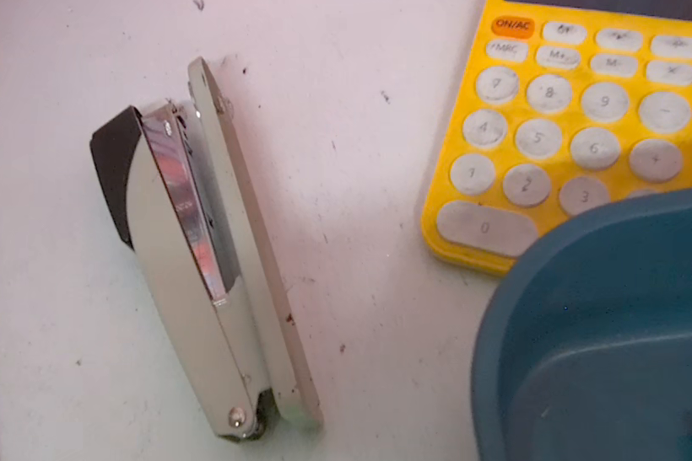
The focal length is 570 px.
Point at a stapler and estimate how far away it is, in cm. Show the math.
Location: (172, 171)
Edges: (145, 275), (268, 238)
Size in the image = √((268 − 145)² + (275 − 238)²) = 128 px
Actual size ≈ 5.0 cm
Depth = focal length × actual size / size in the image = 570 × 5.0 / 128 = 22.3 cm
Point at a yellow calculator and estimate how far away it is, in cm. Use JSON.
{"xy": [582, 97], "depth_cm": 21.8}
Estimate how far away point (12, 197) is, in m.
0.281
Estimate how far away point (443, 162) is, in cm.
22.4
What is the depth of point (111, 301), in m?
0.243
